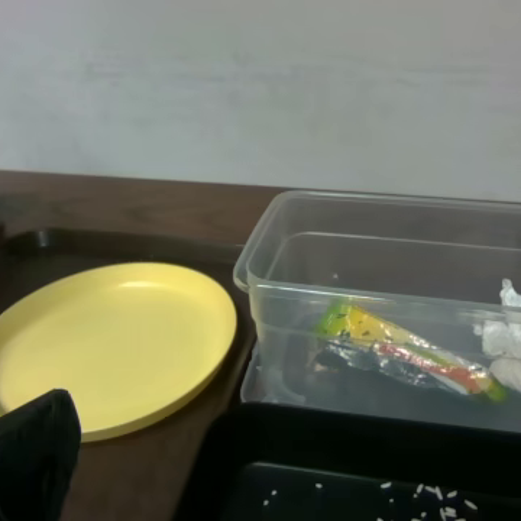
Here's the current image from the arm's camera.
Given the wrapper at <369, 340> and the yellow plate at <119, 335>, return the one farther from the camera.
the yellow plate
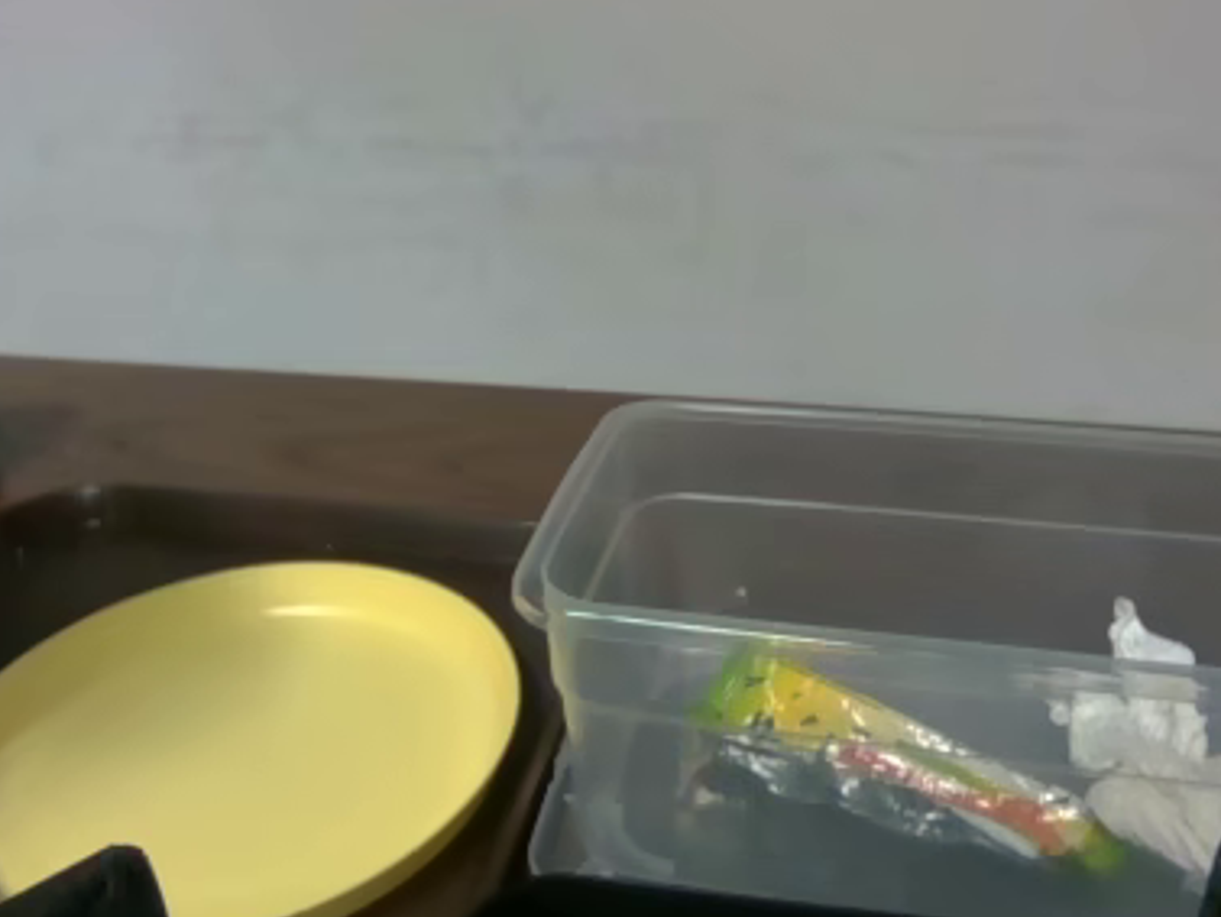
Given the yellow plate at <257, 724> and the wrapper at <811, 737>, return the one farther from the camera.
the yellow plate
